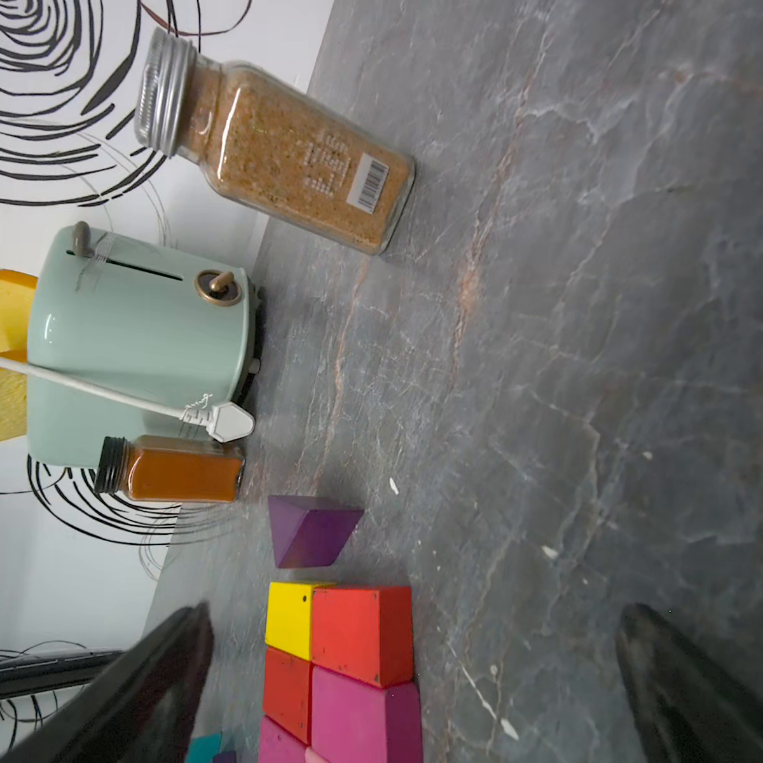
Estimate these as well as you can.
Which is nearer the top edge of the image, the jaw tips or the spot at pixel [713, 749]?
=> the jaw tips
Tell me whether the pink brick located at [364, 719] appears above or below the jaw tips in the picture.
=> below
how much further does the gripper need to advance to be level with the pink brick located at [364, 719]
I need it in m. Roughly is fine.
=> 0.02
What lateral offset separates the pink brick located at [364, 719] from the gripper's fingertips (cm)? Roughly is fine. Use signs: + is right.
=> -2
